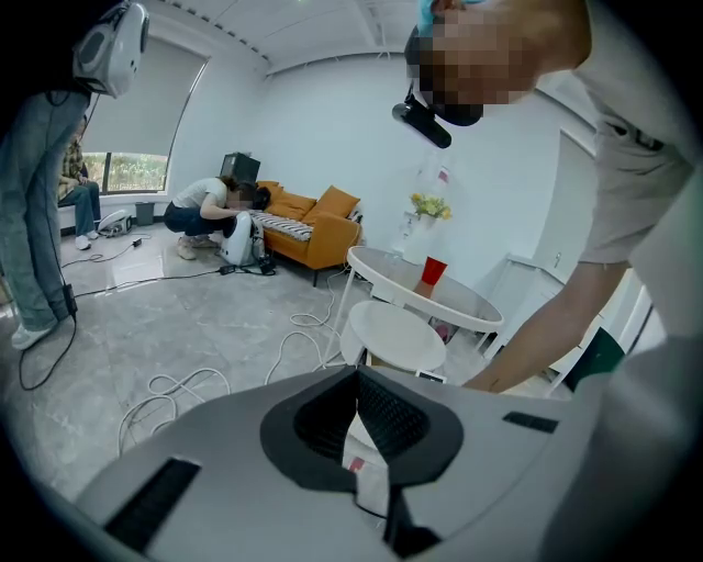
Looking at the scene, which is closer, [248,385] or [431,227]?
[248,385]

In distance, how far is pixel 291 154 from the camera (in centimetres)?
165.8

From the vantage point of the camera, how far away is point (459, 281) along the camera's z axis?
1.362 metres

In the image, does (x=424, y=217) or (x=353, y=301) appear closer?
(x=424, y=217)

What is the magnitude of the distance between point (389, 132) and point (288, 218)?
1.282 meters

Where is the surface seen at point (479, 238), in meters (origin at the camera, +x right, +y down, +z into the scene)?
(1.084, -0.376, 1.216)

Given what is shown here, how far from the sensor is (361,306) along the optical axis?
0.759 meters

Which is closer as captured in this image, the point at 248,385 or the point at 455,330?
the point at 248,385

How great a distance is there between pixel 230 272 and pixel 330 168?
55.03 inches

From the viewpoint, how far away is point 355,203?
1473 millimetres

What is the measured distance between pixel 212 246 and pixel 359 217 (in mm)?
1439

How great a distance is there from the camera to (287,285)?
1111 mm

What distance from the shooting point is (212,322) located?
59.1 centimetres

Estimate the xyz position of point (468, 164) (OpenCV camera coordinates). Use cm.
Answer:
(98.8, -102.4, 108.6)

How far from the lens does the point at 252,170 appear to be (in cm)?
179.8

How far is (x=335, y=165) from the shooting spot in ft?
4.962

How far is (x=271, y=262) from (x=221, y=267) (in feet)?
1.253
